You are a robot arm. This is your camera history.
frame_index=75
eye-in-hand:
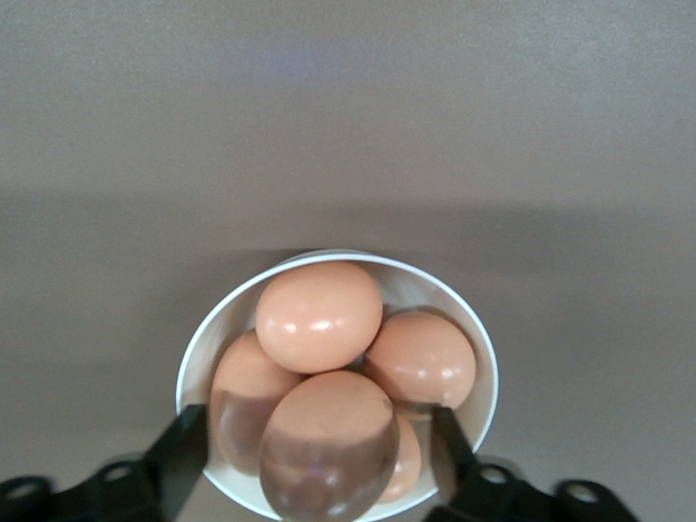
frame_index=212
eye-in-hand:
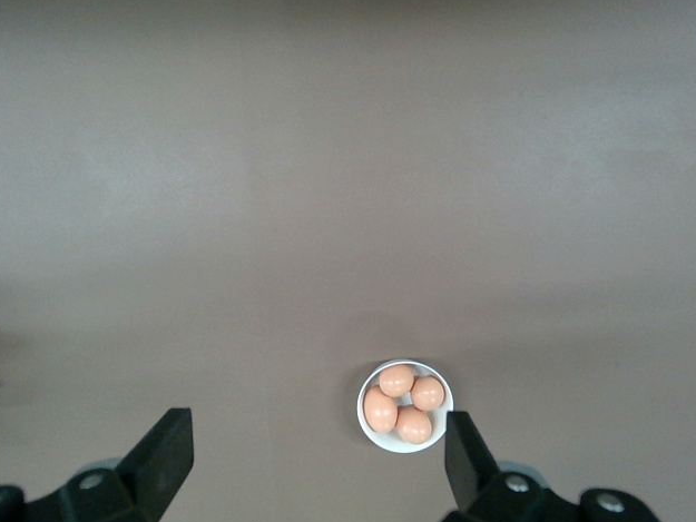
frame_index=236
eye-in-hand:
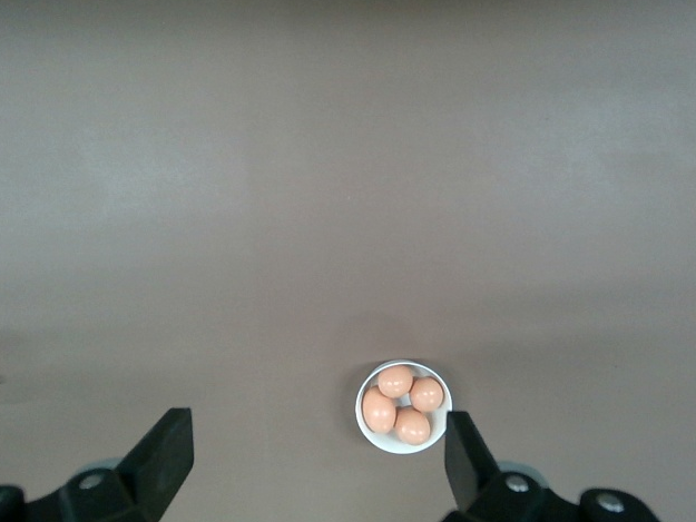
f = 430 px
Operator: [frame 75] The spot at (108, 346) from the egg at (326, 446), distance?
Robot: Close to 121 millimeters.
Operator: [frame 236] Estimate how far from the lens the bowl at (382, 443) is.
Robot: That's 532 millimeters.
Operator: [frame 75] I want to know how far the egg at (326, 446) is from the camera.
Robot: Roughly 126 millimeters from the viewpoint.
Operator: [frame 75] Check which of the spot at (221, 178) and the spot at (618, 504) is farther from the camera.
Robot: That's the spot at (221, 178).
